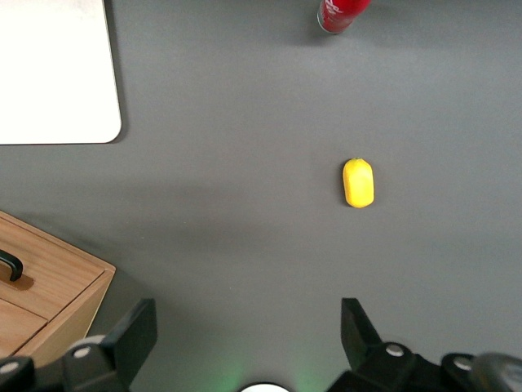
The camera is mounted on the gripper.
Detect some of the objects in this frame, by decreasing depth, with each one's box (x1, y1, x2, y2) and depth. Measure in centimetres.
- white rectangular board: [0, 0, 122, 145]; 50.3 cm
- yellow oblong object: [343, 158, 374, 208]; 49.4 cm
- wooden drawer box: [0, 212, 115, 367]; 48.9 cm

